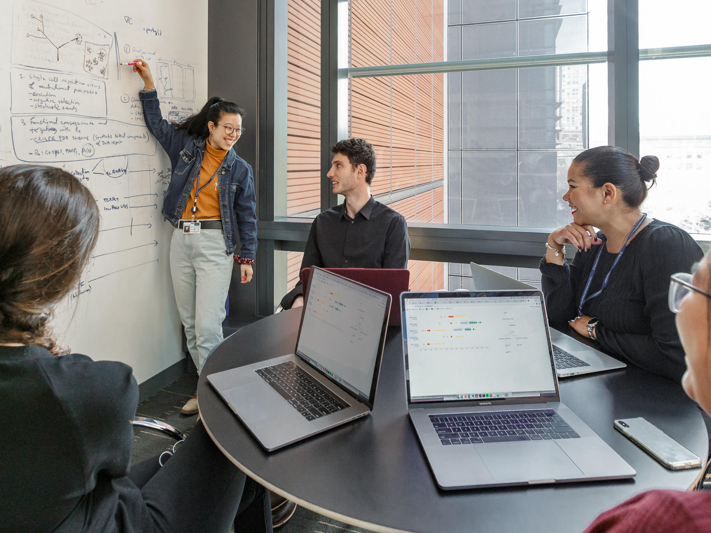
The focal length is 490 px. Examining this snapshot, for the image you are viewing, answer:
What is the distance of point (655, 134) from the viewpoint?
2.74 m

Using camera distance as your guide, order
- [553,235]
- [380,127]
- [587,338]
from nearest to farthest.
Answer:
[587,338] → [553,235] → [380,127]

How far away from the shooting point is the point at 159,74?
3.00 metres

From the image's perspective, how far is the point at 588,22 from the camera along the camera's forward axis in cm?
288

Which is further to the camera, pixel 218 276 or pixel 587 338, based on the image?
pixel 218 276

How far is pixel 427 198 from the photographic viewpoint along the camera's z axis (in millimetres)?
4189

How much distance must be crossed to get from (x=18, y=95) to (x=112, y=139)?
1.77 ft

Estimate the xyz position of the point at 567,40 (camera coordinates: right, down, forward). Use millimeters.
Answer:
(1280, -1363, 2942)

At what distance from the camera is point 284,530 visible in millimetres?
1880

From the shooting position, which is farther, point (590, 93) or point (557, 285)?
point (590, 93)

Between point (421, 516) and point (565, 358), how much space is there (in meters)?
0.86

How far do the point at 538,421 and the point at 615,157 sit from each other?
3.99 feet

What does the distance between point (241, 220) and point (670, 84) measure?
262cm

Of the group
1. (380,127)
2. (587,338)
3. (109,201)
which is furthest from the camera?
(380,127)

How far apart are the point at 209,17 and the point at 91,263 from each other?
1.96 metres

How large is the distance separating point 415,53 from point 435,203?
1372 mm

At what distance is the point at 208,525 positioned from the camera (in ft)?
3.75

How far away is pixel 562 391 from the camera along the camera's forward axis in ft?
4.23

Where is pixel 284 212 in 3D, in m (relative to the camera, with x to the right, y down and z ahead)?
(-0.51, -0.39, 3.61)

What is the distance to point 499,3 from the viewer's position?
3.19 metres

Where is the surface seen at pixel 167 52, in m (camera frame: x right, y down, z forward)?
(-1.15, -1.31, 3.07)

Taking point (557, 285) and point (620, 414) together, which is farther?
point (557, 285)

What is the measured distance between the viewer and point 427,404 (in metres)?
1.17
